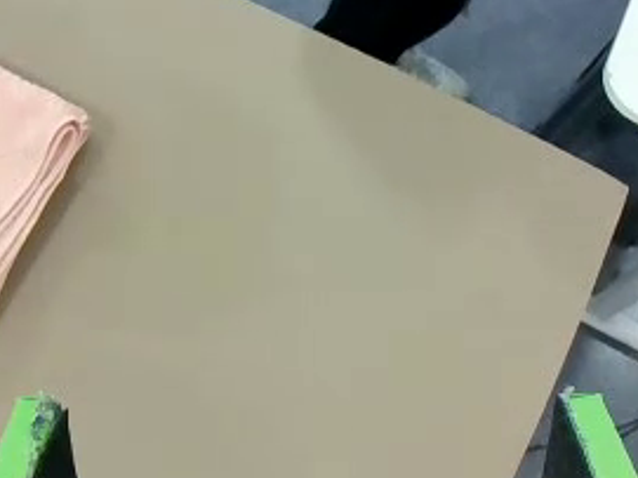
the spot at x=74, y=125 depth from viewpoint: 752 mm
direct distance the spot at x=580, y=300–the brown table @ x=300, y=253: 275 mm
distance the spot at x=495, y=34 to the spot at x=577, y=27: 217 mm
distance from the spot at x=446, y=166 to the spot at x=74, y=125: 361 mm
